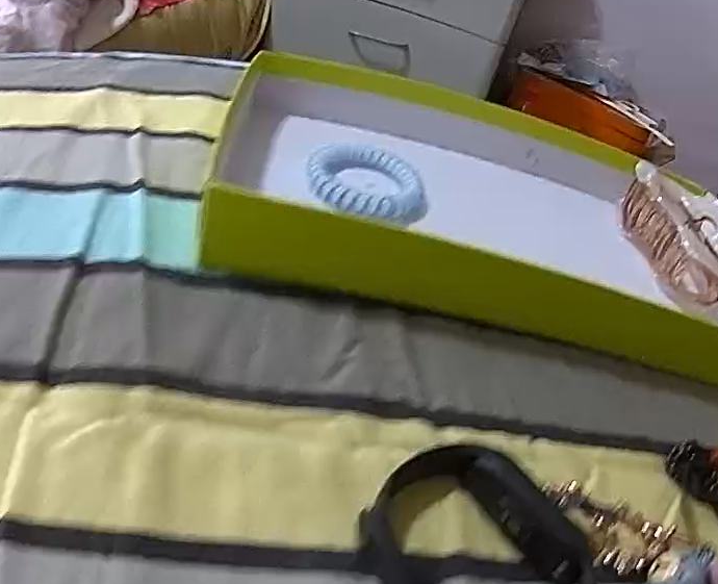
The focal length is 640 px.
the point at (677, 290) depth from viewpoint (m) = 0.294
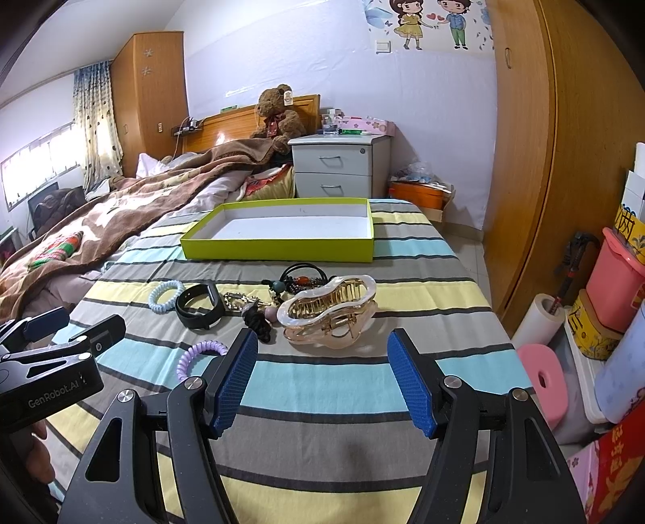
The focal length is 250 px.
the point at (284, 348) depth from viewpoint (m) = 0.207
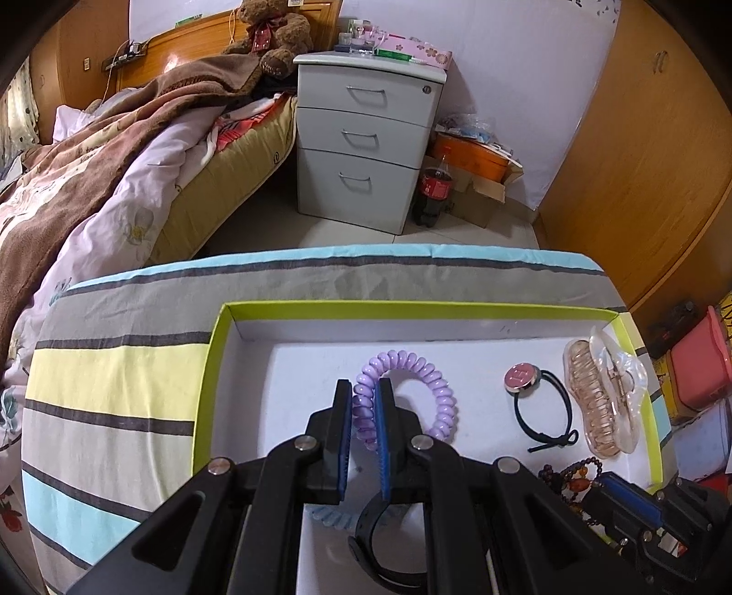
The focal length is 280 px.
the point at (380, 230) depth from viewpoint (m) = 0.964
